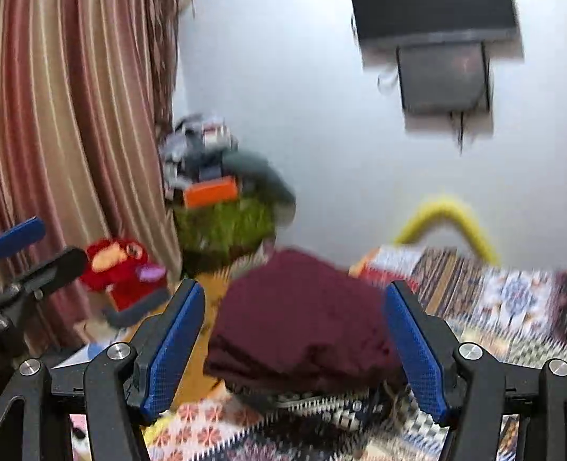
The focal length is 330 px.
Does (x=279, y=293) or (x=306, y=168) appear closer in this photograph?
(x=279, y=293)

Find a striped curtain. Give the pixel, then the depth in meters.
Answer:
[26,109], 1.189 meters

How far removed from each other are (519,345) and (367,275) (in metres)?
0.40

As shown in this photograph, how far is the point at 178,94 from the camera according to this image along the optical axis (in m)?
2.05

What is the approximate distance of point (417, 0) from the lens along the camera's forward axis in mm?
1026

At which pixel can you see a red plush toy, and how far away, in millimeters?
(122,273), 1101 millimeters

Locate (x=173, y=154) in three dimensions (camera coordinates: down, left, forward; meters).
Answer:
(-0.440, 0.657, 1.831)

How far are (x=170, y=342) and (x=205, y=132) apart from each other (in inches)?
71.03

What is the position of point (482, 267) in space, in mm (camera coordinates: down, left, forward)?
(102, -503, 719)

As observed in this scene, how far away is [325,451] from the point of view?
40.1cm

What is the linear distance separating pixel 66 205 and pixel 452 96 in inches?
73.54

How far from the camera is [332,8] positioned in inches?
51.43

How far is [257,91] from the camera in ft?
5.72

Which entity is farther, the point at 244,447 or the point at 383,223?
the point at 383,223

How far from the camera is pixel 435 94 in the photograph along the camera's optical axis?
3.792 ft

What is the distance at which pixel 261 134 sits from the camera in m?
1.83

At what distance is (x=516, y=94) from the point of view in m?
1.00

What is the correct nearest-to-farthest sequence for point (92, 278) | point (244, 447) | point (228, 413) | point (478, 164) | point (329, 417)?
point (329, 417), point (244, 447), point (228, 413), point (92, 278), point (478, 164)

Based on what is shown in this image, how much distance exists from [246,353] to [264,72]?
1647 millimetres
